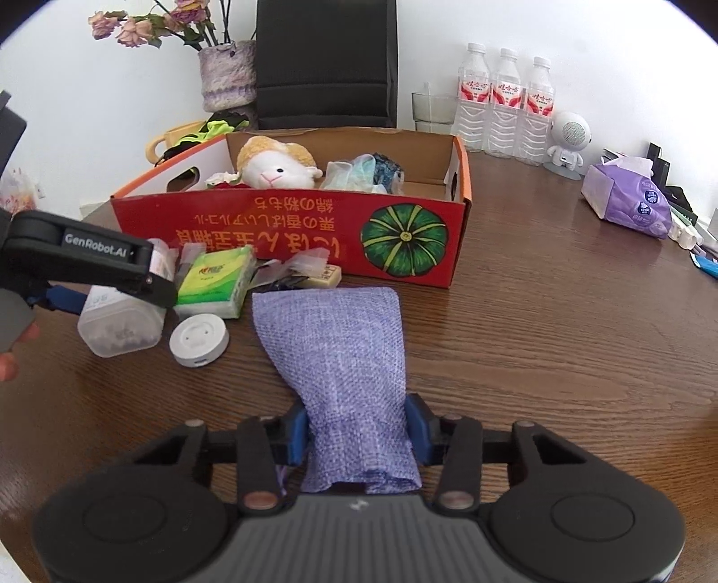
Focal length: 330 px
* **which farther the spot at 381,457 vs the spot at 256,82:** The spot at 256,82
* **distance camera to the spot at 609,411:** 16 cm
* **foreground pick, the spot at 633,301 vs the spot at 363,406:** The spot at 363,406
